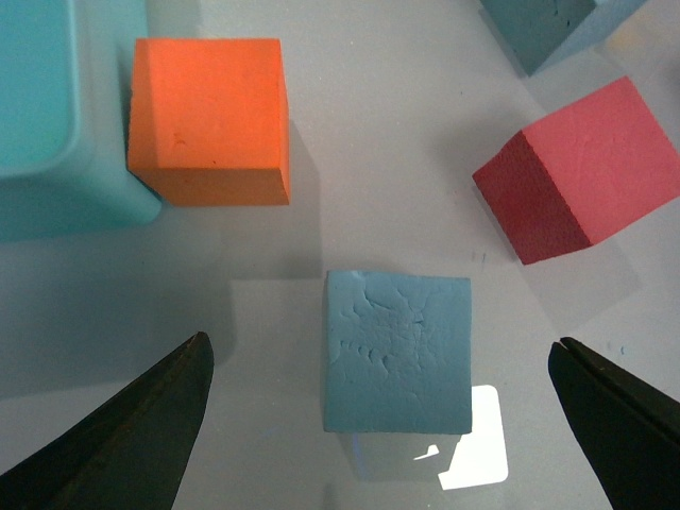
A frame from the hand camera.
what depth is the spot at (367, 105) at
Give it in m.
0.243 m.
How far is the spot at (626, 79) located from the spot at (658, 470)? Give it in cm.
Best guess: 18.2 cm.
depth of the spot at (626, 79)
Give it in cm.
Roughly 18.9 cm from the viewpoint.
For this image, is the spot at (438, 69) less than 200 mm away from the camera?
nope
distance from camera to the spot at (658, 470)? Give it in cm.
The camera is 7.2 cm from the spot at (658, 470).
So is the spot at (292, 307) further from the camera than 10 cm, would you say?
yep
